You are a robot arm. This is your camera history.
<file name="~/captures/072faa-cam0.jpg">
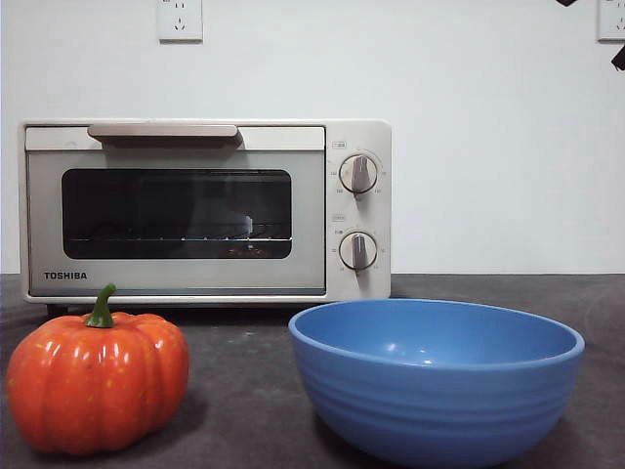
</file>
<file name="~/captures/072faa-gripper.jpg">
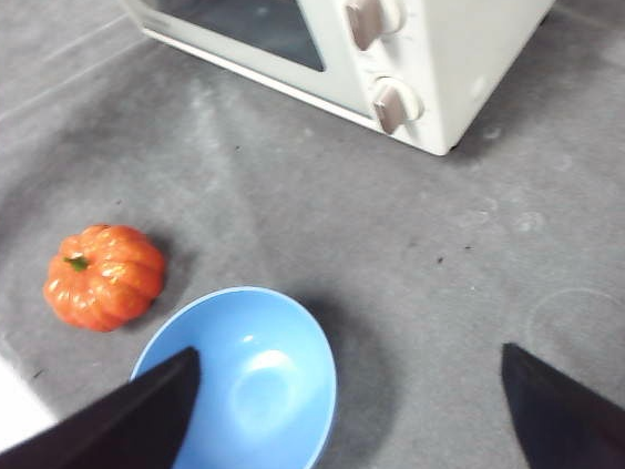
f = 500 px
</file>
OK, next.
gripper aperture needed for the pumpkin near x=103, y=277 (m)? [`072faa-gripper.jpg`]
0.088
